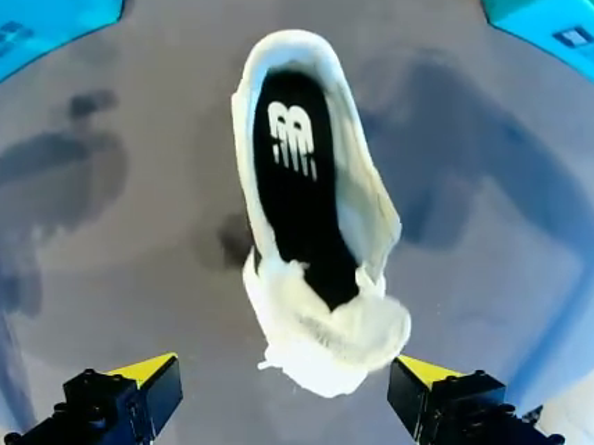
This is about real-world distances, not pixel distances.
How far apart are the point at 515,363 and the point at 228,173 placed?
47.9 centimetres

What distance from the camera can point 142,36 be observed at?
212 millimetres

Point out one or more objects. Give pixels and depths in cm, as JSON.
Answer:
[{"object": "shoe", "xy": [311, 232], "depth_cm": 22.0}, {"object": "black insole", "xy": [301, 168], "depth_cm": 20.9}]

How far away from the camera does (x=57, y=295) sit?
0.802ft

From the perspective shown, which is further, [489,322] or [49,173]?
[489,322]

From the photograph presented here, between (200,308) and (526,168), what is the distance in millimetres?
399

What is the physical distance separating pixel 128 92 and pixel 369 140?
227mm

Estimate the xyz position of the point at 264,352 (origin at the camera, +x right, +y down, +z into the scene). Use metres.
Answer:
(-0.033, 0.132, 0.275)

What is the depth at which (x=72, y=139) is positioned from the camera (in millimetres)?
222

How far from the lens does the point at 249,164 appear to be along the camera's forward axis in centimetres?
16.3

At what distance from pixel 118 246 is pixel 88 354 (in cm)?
15.6

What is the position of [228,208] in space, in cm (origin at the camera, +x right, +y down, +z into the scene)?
(-5.9, -1.3, 24.9)

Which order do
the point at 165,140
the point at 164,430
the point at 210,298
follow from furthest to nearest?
the point at 164,430 → the point at 210,298 → the point at 165,140

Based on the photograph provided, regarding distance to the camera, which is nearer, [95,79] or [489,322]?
[95,79]

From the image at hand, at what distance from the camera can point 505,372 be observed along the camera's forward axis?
0.32m

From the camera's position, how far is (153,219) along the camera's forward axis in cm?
24.4

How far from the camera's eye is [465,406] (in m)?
0.06

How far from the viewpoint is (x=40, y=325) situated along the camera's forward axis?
0.25 m
